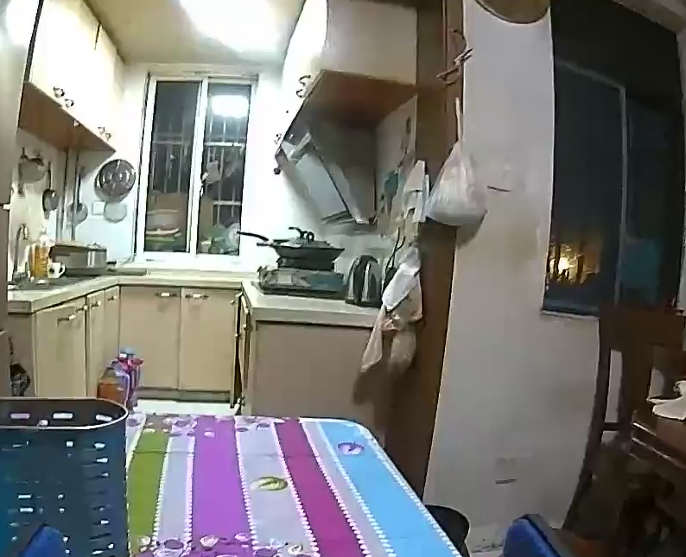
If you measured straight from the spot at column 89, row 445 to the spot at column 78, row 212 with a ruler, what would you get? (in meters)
About 3.522 meters
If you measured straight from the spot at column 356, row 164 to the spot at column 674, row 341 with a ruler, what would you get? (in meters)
About 1.609 meters
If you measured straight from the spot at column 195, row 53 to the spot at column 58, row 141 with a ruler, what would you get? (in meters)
About 1.102 meters
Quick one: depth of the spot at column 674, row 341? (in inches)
About 69.8 inches
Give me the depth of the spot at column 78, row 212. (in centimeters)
About 339.6 centimeters
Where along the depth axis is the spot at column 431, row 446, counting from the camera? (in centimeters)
About 166.5 centimeters
